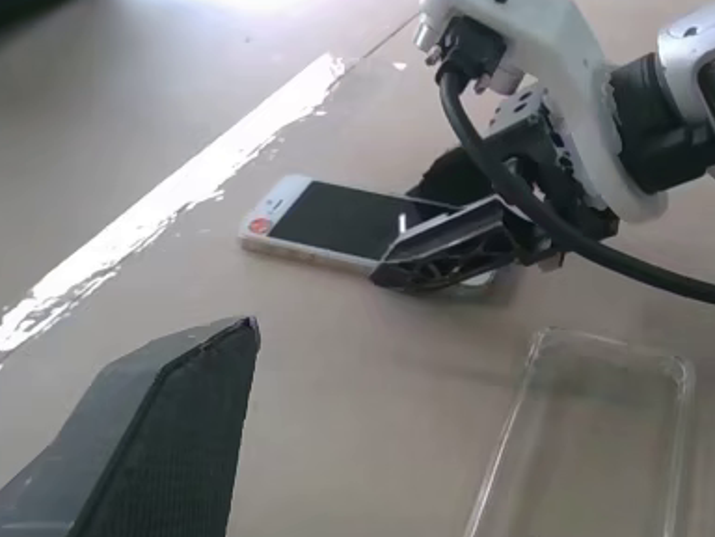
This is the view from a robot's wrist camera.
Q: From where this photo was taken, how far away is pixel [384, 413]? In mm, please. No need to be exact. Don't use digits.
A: Two hundred fifty-seven millimetres.
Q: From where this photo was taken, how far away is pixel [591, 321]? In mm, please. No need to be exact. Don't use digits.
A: Two hundred eighty-four millimetres.
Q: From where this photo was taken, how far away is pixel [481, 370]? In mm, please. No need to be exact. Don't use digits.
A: Two hundred seventy millimetres.
